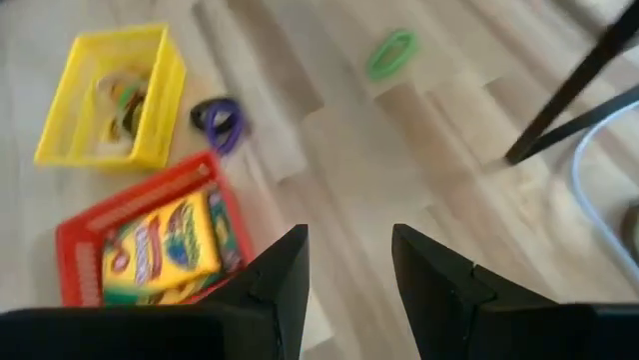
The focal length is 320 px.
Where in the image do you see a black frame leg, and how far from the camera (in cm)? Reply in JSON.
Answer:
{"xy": [569, 95], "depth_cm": 18.1}

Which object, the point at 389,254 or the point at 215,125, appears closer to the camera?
the point at 389,254

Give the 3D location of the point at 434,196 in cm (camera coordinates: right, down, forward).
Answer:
(9.5, 1.4, 28.2)

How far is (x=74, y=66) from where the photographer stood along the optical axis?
0.343 metres

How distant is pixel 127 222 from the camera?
29.6cm

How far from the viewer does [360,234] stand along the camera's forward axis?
28.3 centimetres

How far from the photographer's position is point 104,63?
0.372m

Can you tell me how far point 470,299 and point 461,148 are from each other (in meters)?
0.254

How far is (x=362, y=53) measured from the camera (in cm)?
34.4

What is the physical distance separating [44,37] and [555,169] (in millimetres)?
641

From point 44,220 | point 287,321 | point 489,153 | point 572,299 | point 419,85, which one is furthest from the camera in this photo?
point 44,220

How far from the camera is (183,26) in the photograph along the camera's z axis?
0.408 meters

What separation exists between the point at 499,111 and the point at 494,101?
0.011m

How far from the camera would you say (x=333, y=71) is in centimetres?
34.4

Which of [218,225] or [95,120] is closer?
[218,225]

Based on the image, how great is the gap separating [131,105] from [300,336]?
1.216ft

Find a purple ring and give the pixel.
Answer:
(218, 122)

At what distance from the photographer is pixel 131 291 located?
10.22 inches

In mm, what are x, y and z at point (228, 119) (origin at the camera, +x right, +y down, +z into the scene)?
(-103, -64, 340)
